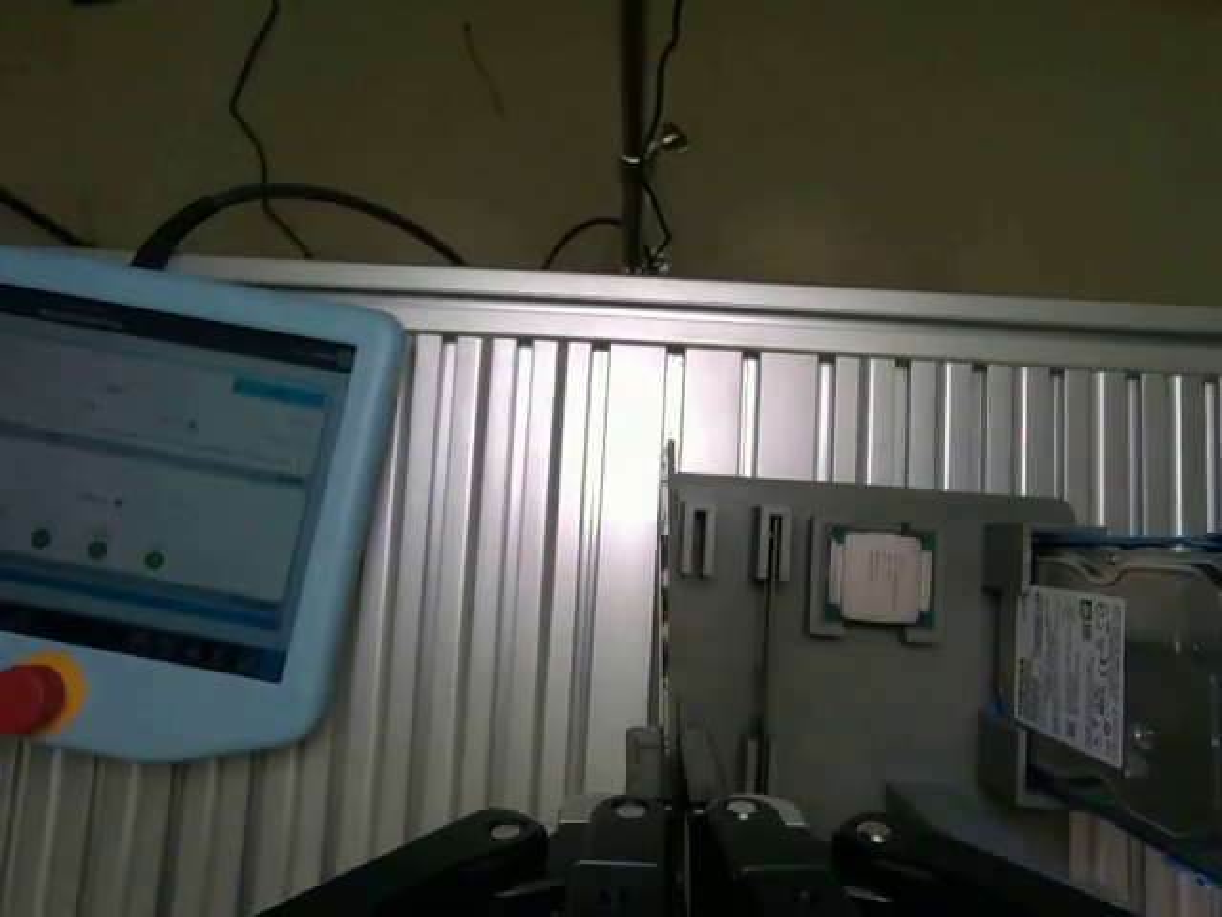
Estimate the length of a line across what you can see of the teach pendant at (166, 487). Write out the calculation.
Physical size ~ 22.6 cm
Edge pixels: (116, 757), (205, 282)
Apparent size = sqrt((205 - 116)**2 + (757 - 282)**2) = 483 px
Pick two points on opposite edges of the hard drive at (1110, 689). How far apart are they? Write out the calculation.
Physical size ~ 10.4 cm
Edge pixels: (1110, 539), (1110, 818)
Apparent size = 818 - 539 = 279 px
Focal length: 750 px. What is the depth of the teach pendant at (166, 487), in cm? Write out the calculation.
Distance = focal length * physical size / apparent size = 750 * 22.6 / 483 = 35.1 cm
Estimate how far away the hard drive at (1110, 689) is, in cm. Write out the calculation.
Distance = focal length * physical size / apparent size = 750 * 10.4 / 279 = 28.0 cm
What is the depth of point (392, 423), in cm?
39.3
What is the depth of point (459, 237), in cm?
123.0
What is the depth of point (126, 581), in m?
0.353
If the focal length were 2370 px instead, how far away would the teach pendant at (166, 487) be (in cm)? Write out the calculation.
Distance = focal length * physical size / apparent size = 2370 * 22.6 / 483 = 110.9 cm
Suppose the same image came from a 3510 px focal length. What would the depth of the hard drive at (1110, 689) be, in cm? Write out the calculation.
Distance = focal length * physical size / apparent size = 3510 * 10.4 / 279 = 130.8 cm
